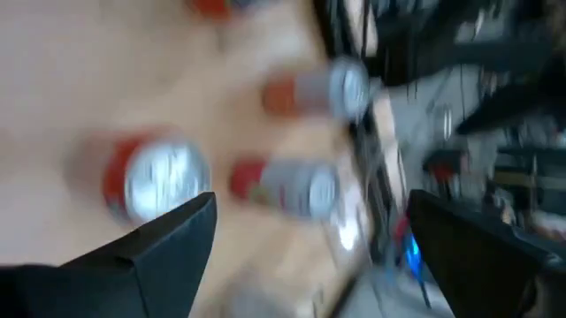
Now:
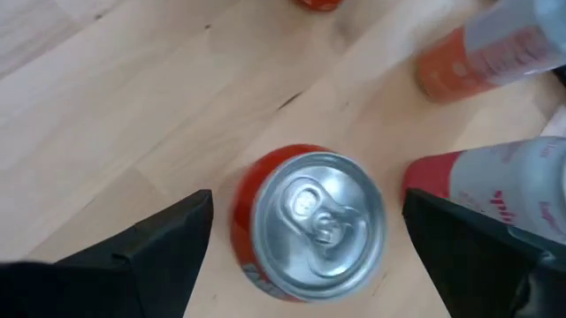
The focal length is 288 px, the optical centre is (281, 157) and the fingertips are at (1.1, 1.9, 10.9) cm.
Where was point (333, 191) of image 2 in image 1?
[182, 164]
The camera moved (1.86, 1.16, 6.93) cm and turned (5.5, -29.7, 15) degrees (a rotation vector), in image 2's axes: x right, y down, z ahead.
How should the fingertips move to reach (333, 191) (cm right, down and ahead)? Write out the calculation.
Same point in image 1: (182, 164)
Lens distortion: small
Corrected for the turn = (182, 164) rotated by (-5.5, 29.7, -15) degrees = (343, 197)
Parallax in x = 343 - 333 = 10 px
Pixels from centre = 343 - 281 = 62 px
Depth = (focal length × move right - pixels from centre × move ahead) / parallax = (288 × 1.86 - 62 × 6.93) / 10 = (535.68 - 429.66) / 10 = 106.02 / 10 = 10.6 cm
Right of the camera = (x - centre x) × depth / focal length = (333 - 281) × 10.6 / 288 = 1.9 cm
Down from the camera = (y - centre y) × depth / focal length = (191 - 157) × 10.6 / 288 = 1.3 cm
Offset = (right, down, depth) - fingertips = (1.9, 1.3, 10.6) - (1.1, 1.9, 10.9) = (0.8, -0.6, -0.3) cm
Between the fingers? yes
